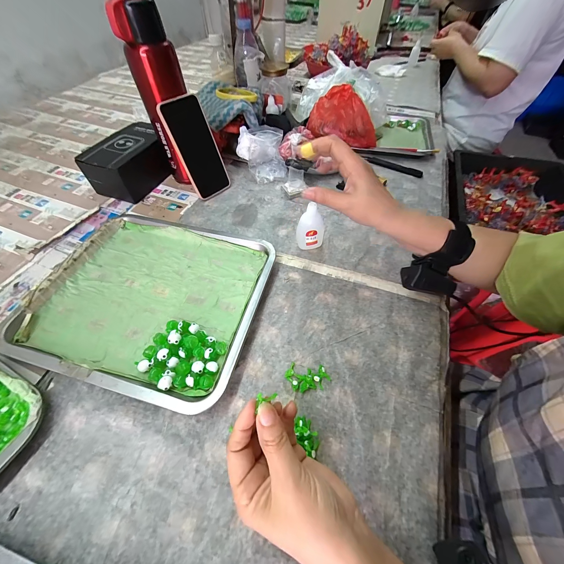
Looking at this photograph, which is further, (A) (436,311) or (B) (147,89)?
(B) (147,89)

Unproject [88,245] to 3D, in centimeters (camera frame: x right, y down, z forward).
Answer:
(-31.3, -5.9, 38.8)

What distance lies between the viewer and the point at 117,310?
0.343 meters

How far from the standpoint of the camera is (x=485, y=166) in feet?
2.580

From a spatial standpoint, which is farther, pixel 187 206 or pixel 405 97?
pixel 405 97

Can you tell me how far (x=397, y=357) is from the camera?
0.299 metres

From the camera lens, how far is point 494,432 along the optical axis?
23.8 centimetres

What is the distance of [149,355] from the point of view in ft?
0.969

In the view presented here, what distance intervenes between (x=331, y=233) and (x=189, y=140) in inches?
13.39

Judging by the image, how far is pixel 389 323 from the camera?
325 mm

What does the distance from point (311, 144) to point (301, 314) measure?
0.210m

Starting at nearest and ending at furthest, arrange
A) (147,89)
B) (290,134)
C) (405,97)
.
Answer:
(147,89) < (290,134) < (405,97)

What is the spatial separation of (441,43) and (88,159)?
115.9 centimetres

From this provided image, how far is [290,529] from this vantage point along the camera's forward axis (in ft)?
0.501

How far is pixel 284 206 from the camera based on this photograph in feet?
1.551

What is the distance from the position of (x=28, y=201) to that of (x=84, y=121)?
0.362 m

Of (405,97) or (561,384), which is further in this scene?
(405,97)

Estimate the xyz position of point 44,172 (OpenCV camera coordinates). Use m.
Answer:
(-0.532, -0.245, 0.538)

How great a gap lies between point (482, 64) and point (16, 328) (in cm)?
127.9

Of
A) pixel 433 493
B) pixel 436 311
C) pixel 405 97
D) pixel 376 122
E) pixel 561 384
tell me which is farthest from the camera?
pixel 405 97

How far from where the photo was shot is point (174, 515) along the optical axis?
220 mm

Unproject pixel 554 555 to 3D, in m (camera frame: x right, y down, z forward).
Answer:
(0.185, 0.186, 0.164)

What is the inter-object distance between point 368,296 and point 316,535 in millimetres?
267
